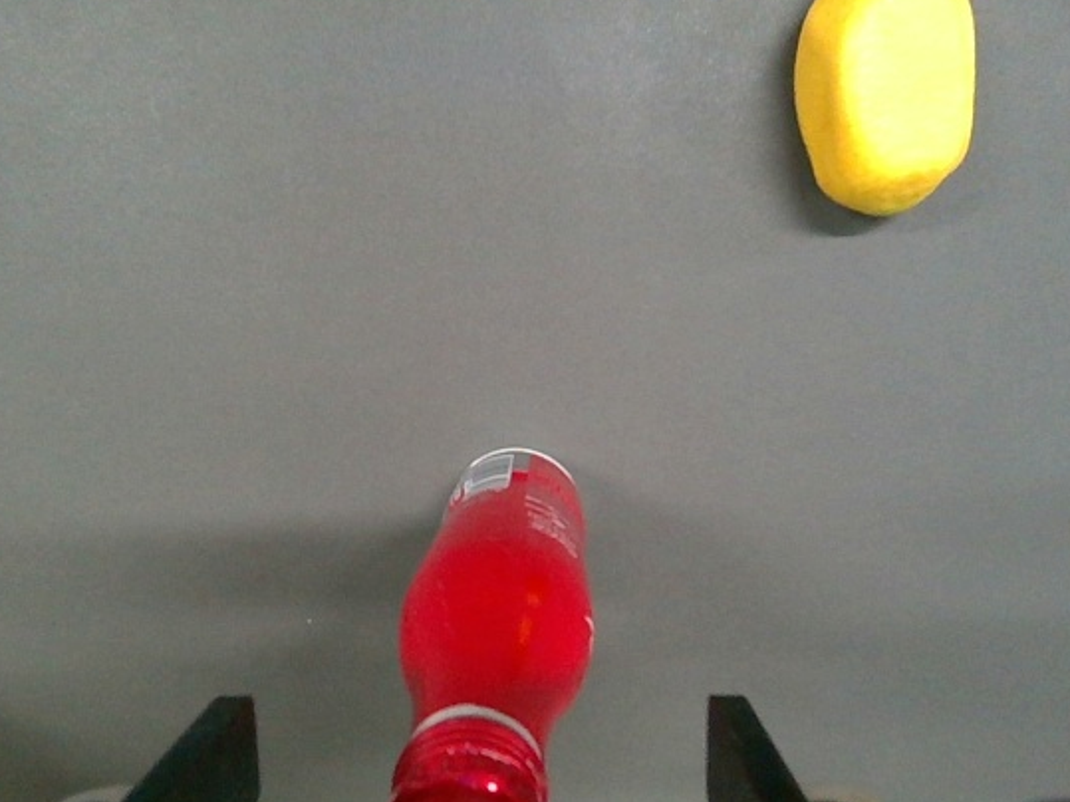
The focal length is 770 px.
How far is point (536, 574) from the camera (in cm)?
17.8
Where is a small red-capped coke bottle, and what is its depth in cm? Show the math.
Location: (493, 656)
Edge pixels: (402, 669), (582, 683)
Size in pixels = √((582 - 402)² + (683 - 669)²) = 181 px
Real size ≈ 4.0 cm
Distance = focal length · real size / size in pixels = 770 · 4.0 / 181 = 17.0 cm
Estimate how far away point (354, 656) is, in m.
0.324
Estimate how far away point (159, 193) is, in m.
0.285
